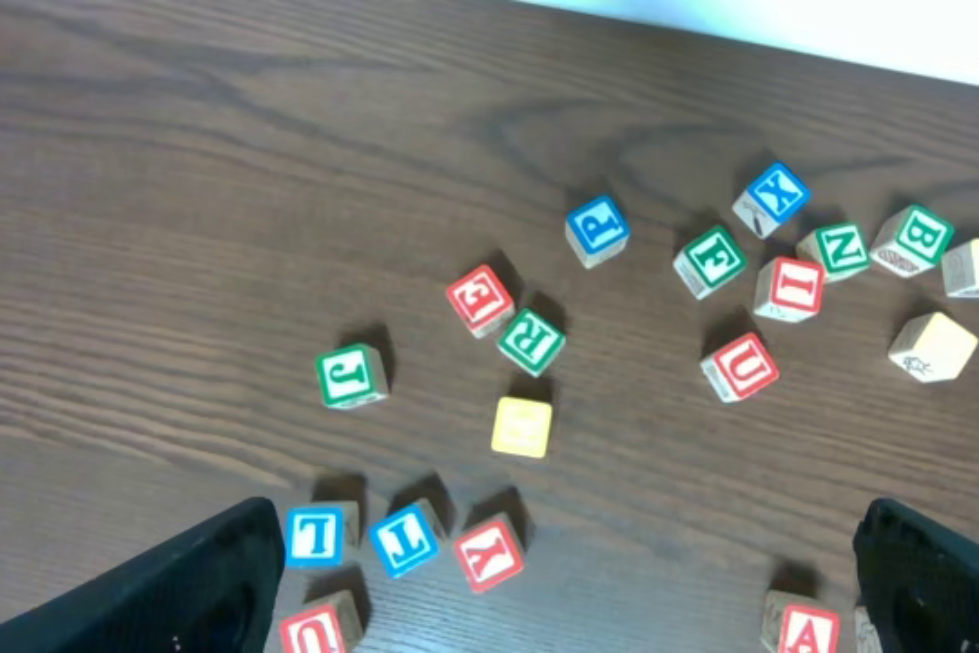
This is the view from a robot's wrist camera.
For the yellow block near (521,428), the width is 30mm.
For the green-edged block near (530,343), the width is 30mm.
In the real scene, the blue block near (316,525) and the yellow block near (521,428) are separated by 123mm, point to point.
